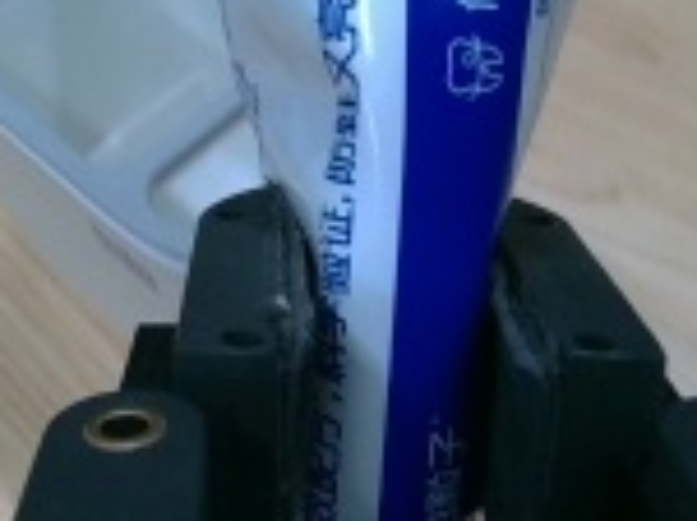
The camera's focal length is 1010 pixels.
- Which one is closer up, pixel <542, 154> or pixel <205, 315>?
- For pixel <542, 154> versus pixel <205, 315>, closer to the camera is pixel <205, 315>.
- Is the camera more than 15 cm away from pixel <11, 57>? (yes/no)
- yes
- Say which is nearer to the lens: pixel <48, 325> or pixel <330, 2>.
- In the comparison between pixel <48, 325> and pixel <330, 2>, the closer to the camera is pixel <330, 2>.
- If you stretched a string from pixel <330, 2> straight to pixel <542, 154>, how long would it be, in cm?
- Pixel <330, 2> and pixel <542, 154> are 26.0 cm apart.
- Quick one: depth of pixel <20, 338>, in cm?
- Pixel <20, 338> lies at roughly 31.0 cm from the camera.
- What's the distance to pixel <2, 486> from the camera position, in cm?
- The distance between the lens and pixel <2, 486> is 28.5 cm.
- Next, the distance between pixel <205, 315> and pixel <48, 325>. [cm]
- The real-world distance between pixel <205, 315> and pixel <48, 325> is approximately 24.6 cm.
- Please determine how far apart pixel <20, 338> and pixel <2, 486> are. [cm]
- The direct distance between pixel <20, 338> and pixel <2, 486> works out to 4.8 cm.
